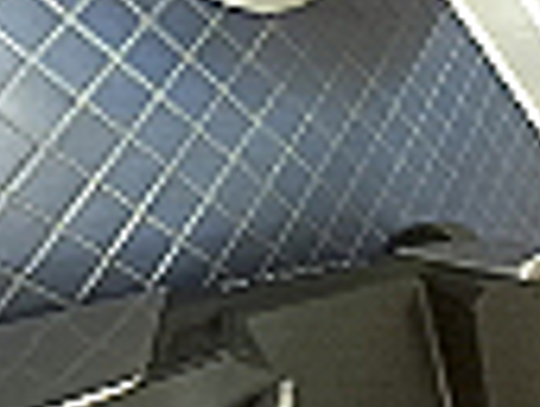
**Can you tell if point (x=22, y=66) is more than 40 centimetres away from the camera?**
Yes.

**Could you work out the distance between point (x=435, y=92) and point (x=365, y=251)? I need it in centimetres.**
Approx. 27.0 centimetres.

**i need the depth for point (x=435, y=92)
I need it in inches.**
Approx. 32.4 inches.

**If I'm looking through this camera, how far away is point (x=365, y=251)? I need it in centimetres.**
Approx. 74.7 centimetres.

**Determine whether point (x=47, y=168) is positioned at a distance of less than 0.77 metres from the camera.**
Yes.

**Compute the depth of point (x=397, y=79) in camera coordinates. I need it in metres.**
Approx. 0.779 metres.

